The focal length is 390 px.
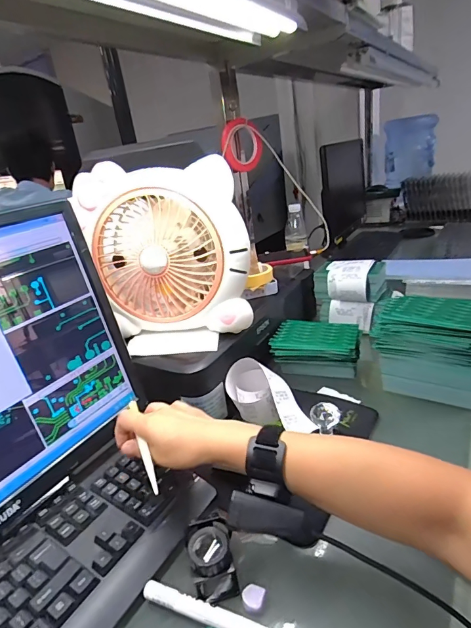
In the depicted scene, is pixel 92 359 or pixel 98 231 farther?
pixel 98 231

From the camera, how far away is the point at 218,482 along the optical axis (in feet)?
1.590

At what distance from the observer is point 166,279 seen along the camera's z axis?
573mm

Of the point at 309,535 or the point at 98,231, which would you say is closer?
the point at 309,535

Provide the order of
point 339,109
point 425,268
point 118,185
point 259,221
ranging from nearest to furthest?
point 118,185
point 425,268
point 339,109
point 259,221

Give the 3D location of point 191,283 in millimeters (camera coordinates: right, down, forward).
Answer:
(-65, -45, 573)

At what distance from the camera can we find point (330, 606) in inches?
13.89

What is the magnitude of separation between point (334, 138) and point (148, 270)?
137.4 centimetres

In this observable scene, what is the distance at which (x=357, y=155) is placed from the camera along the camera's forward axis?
1.398 metres

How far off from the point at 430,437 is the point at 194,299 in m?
0.414

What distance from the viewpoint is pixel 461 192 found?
4.782 feet

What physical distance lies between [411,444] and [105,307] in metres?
0.503

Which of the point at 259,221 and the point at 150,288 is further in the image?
the point at 259,221

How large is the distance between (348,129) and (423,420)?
1.411 metres

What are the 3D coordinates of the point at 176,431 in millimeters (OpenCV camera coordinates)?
(-61, 122, 405)

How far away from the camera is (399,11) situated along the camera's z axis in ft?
3.997

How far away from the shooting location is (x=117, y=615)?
0.356m

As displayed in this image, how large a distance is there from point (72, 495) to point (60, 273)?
0.259 metres

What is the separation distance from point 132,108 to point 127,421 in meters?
2.639

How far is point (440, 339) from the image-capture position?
1.789 ft

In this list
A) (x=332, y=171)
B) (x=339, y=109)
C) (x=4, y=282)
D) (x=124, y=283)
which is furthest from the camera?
(x=339, y=109)

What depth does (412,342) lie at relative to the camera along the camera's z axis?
56.8 cm

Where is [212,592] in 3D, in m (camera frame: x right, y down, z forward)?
(-0.022, 0.265, 0.371)
